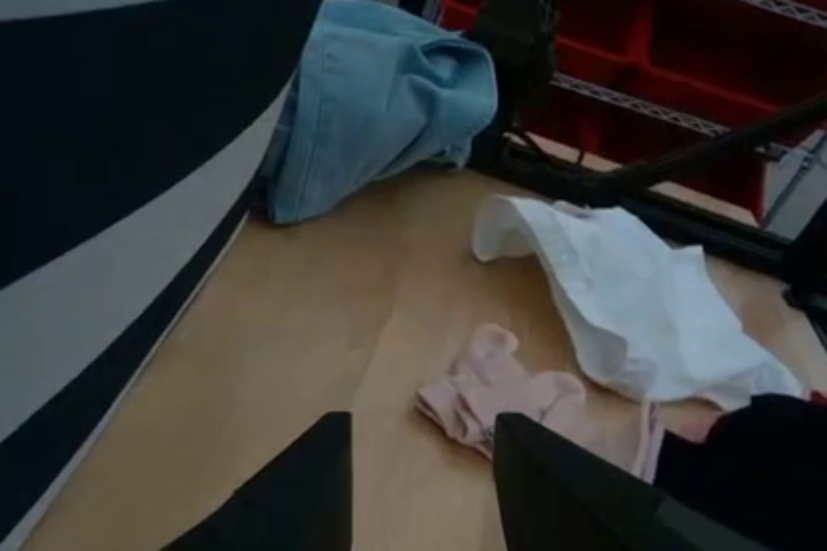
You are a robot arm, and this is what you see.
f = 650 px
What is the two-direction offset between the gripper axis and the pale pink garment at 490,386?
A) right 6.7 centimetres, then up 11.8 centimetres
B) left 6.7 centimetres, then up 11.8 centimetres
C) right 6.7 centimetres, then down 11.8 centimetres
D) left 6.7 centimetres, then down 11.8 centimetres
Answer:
C)
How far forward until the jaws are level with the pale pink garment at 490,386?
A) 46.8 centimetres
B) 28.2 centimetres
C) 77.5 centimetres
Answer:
B)
